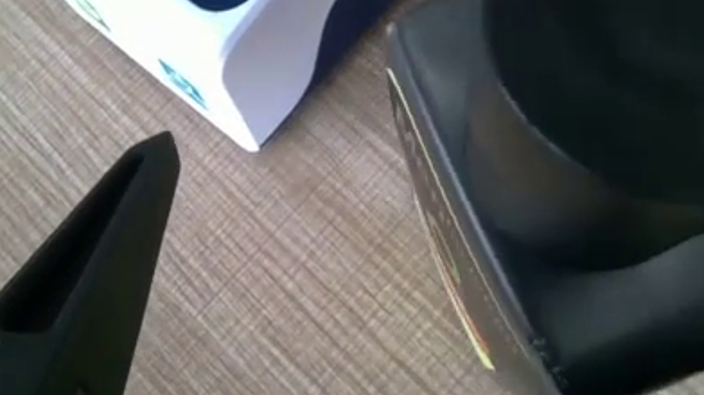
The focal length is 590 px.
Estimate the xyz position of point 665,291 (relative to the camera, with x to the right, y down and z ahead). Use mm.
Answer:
(39, 12, 73)

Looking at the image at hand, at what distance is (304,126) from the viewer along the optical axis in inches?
7.69

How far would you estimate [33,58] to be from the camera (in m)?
0.214

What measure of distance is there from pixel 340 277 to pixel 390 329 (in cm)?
2.2

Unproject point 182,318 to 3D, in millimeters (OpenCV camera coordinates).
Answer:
(-52, 38, 185)

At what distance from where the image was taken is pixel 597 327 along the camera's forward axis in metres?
0.074

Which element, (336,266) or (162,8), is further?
(336,266)

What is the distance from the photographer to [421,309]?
0.177m

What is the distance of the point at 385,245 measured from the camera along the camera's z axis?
0.601ft

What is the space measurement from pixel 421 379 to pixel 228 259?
0.069 metres

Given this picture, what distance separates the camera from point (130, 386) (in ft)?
0.594

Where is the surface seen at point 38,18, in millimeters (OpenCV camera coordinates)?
(-116, -67, 218)

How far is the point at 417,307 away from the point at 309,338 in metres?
0.034

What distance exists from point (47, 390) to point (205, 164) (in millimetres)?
130

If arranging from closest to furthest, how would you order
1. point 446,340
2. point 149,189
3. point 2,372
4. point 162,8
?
point 2,372 < point 149,189 < point 162,8 < point 446,340

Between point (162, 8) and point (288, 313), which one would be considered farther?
point (288, 313)

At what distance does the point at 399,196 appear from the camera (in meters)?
0.186

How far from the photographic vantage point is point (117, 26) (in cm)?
17.7

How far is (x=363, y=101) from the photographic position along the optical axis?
19.5 centimetres

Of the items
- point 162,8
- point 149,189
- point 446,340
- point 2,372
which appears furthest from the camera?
point 446,340

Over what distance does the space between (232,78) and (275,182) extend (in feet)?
0.162

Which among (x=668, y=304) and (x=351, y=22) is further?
(x=351, y=22)

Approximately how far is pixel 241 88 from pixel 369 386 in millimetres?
92
